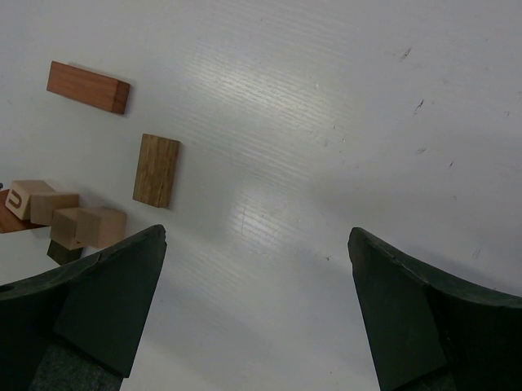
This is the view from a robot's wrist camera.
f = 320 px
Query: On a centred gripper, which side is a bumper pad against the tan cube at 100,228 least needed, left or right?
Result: right
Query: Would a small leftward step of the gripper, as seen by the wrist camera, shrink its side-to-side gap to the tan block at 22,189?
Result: yes
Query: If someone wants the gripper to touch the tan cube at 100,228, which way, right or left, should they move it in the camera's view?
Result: left
